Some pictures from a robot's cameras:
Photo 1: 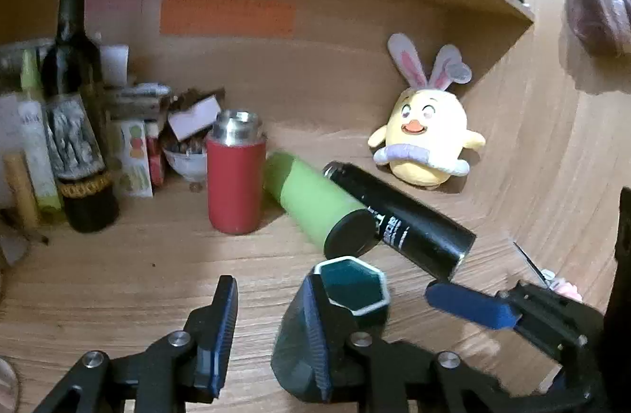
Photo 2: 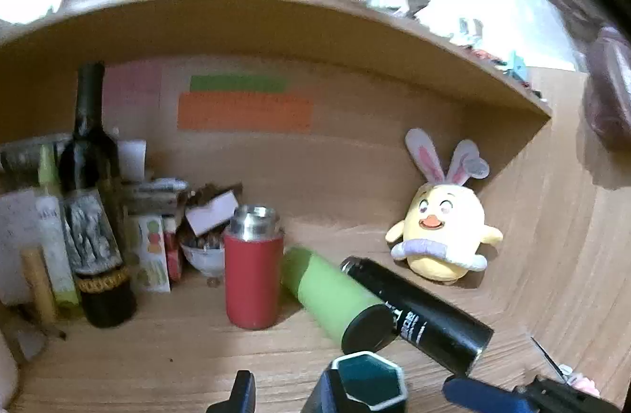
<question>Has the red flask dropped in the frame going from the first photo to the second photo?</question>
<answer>yes</answer>
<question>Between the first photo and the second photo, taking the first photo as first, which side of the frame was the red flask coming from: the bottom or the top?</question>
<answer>the top</answer>
